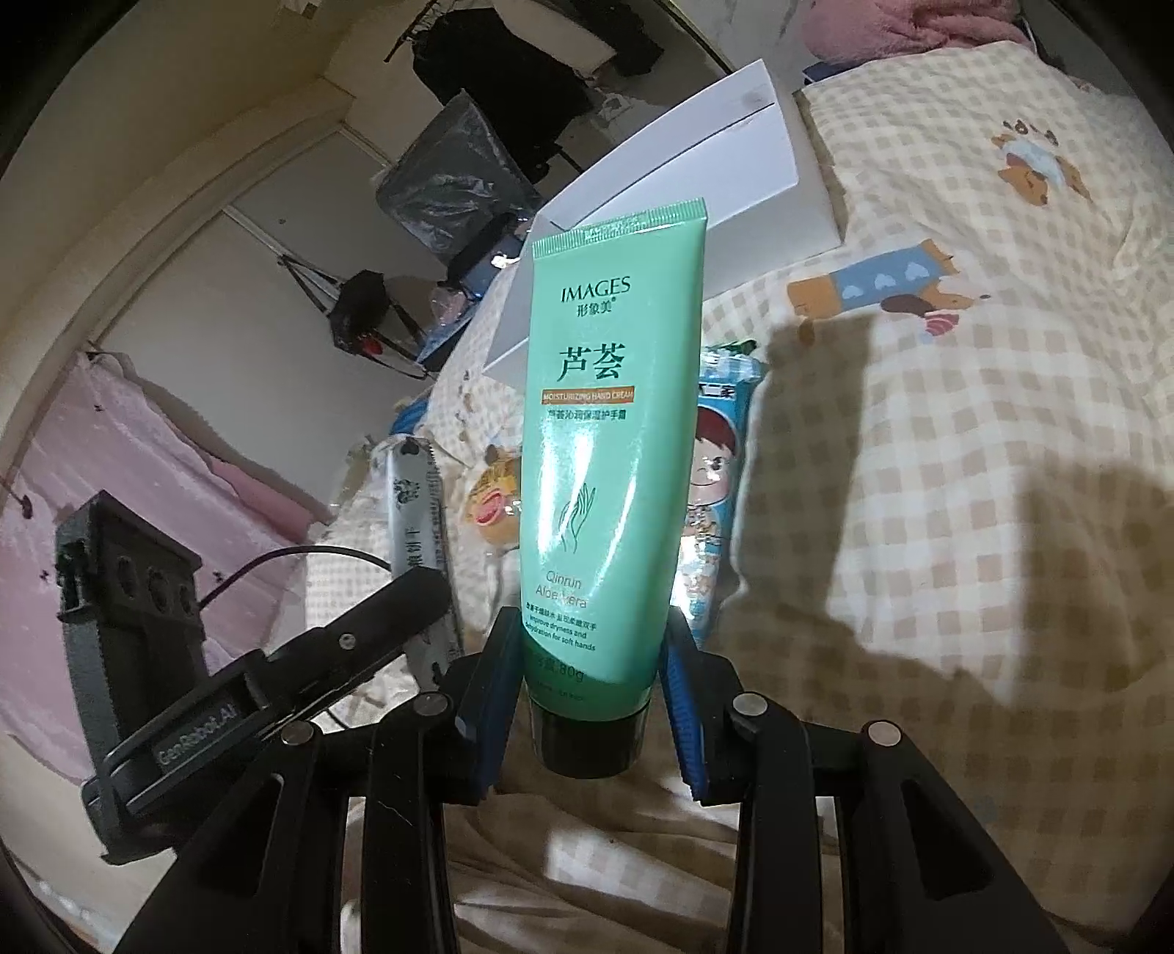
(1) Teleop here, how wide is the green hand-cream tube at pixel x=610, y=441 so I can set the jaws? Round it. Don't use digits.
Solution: Four centimetres
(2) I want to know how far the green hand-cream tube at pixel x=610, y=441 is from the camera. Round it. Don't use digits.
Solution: Nine centimetres
